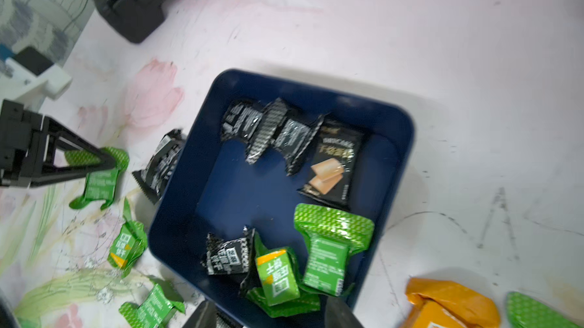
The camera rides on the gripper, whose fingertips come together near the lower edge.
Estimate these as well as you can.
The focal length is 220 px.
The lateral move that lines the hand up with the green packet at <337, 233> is two inches right.
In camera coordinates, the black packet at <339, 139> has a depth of eight inches.
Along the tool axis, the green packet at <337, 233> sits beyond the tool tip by four inches.
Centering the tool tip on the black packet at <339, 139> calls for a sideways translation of three inches right.
